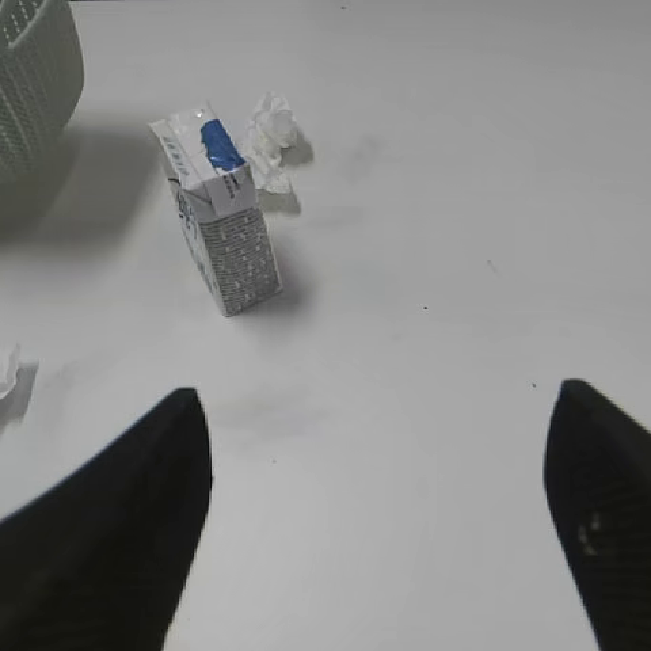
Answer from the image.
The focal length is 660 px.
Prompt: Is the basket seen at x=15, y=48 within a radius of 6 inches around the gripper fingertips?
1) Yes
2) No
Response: 2

